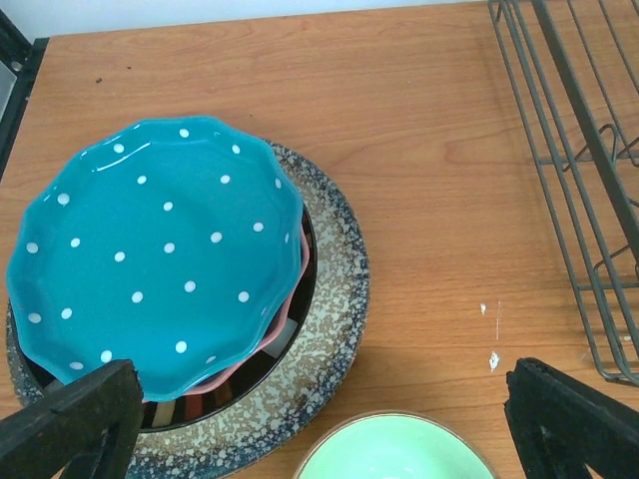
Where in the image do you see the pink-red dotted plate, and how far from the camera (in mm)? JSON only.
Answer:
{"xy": [287, 304], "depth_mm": 243}

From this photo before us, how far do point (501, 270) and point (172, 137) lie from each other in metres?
0.272

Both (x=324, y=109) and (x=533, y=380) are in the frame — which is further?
(x=324, y=109)

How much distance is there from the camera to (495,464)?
25.1 cm

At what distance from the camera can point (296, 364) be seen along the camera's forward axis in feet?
0.901

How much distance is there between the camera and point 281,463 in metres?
0.260

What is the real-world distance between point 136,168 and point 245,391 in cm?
18.0

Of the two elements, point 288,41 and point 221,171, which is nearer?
point 221,171

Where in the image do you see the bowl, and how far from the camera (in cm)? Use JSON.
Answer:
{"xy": [399, 454], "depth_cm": 22.6}

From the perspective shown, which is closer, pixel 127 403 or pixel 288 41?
pixel 127 403

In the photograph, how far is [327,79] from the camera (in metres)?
0.393

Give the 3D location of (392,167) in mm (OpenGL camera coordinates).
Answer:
(68, 65, -347)

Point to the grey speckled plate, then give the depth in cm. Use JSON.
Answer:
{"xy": [334, 319], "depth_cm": 28.3}

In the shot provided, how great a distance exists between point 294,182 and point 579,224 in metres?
0.225

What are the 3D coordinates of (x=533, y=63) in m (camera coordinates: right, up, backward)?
(0.213, 0.174, -0.379)

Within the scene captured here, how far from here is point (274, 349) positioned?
0.827ft

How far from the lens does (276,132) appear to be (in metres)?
0.370

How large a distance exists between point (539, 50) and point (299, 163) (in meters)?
0.278

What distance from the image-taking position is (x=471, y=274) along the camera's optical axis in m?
0.303

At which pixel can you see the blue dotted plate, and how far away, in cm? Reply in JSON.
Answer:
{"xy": [160, 249], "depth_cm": 26.6}

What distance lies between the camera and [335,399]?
274mm
